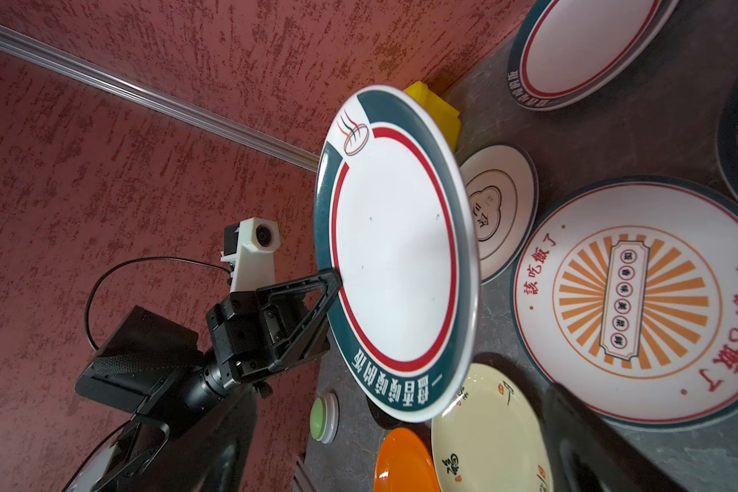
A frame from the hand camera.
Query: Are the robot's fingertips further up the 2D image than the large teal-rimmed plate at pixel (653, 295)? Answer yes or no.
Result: No
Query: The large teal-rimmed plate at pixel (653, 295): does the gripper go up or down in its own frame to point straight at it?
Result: Down
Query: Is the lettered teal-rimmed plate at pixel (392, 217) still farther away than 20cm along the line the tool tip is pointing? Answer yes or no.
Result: No
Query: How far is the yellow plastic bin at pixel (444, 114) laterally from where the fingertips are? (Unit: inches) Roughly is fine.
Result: Right: 3in
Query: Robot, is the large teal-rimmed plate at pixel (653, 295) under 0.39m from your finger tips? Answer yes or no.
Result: Yes
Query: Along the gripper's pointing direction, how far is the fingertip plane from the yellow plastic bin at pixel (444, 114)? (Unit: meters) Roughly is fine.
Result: 0.43m
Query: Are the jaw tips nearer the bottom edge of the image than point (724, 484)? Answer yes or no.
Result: No
